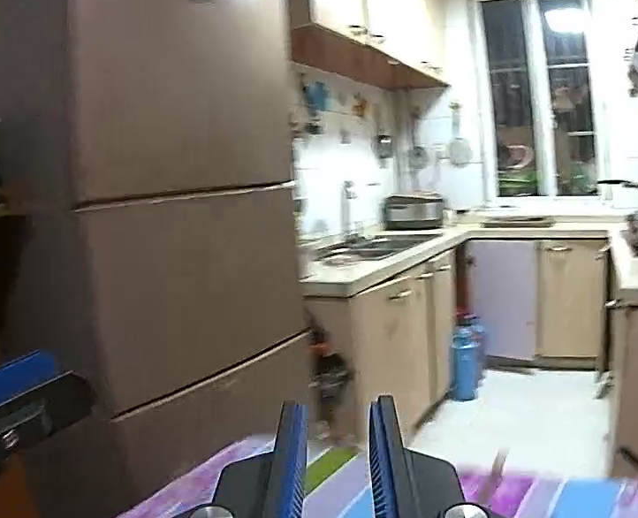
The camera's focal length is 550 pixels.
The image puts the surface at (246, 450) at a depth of 0.8 meters.
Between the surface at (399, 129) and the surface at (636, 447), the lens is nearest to the surface at (636, 447).
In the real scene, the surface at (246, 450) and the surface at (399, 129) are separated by 2.8 meters, point to point.
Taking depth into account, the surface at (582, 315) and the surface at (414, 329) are 1.1 meters apart.
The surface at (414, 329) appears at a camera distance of 2.1 meters.
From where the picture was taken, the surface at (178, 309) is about 0.9 meters away.
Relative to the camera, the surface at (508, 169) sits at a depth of 3.3 meters.
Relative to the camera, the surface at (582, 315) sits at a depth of 2.6 meters.
